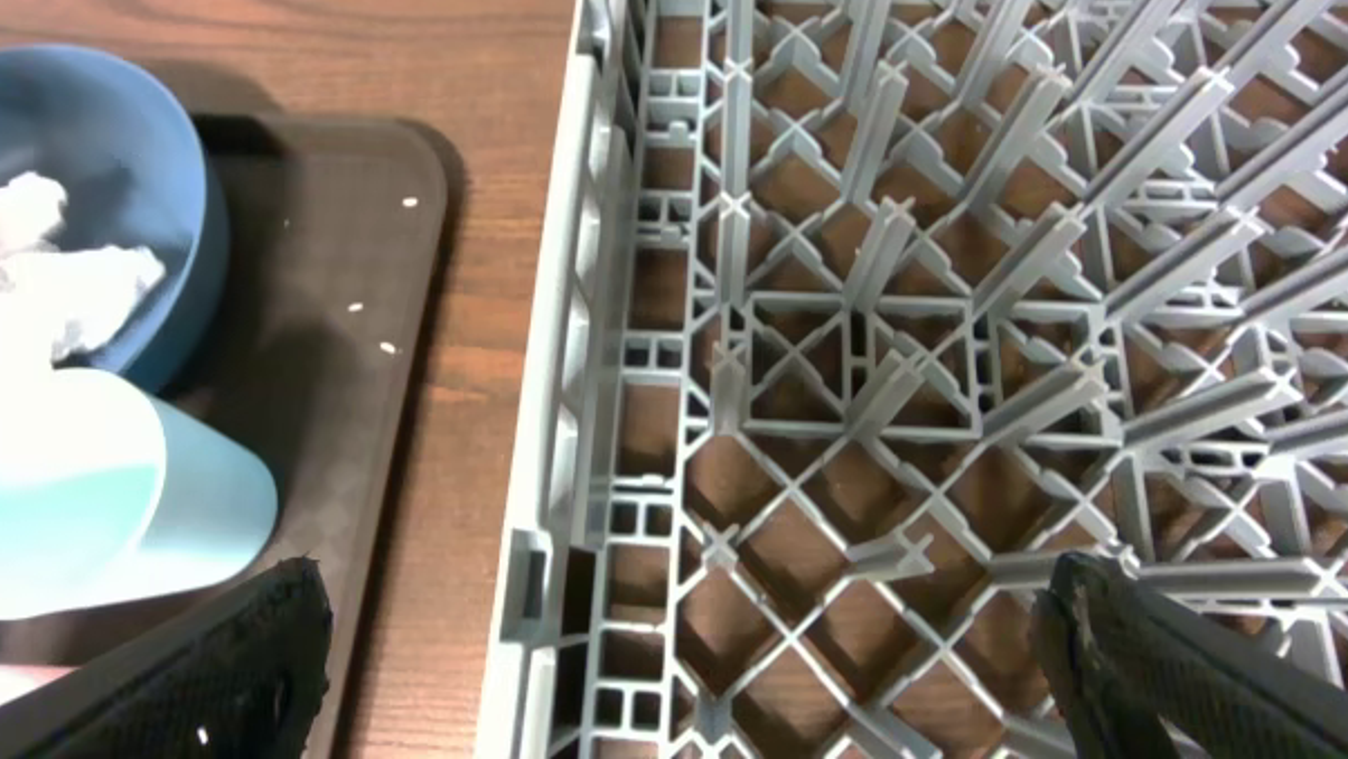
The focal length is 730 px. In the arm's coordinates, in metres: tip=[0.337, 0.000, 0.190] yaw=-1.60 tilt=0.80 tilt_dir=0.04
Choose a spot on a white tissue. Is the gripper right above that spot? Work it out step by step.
White tissue: pixel (14, 211)
Spot straight below the gripper: (706, 627)
Gap right in the picture ≈ -0.302 m
Gap up in the picture ≈ 0.166 m
Picture right, in the arm's axes = (cos(yaw), sin(yaw)) = (cos(-1.60), sin(-1.60)) = (-0.029, -1.000)
Picture up, in the arm's axes = (-sin(yaw), cos(yaw)) = (1.000, -0.029)
Move = gap right * picture right + gap up * picture up = -0.302 * (-0.029, -1.000) + 0.166 * (1.000, -0.029) = (0.175, 0.297) m
Goal = tip + move = (0.337, 0.000) + (0.175, 0.297) = (0.512, 0.297) m
Length of the move = sqrt(0.175^2 + 0.297^2) = 0.345 m
Lined up (within 0.02 m)? 0.345 >= 0.02, so no
